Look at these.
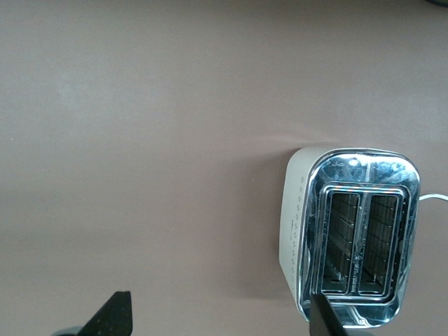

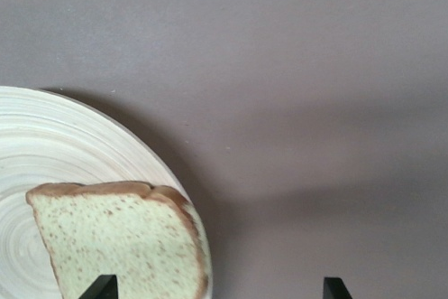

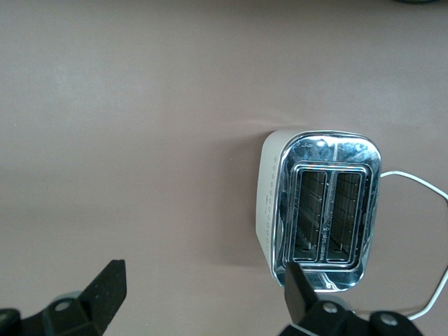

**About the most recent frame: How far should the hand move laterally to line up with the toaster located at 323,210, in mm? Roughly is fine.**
That's 160 mm right.

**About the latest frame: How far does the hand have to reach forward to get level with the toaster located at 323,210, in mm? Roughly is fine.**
Close to 242 mm.

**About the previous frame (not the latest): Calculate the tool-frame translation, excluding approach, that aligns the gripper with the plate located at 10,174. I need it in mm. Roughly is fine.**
About 177 mm left and 33 mm up.

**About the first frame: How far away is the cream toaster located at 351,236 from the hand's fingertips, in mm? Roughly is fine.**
That's about 297 mm.

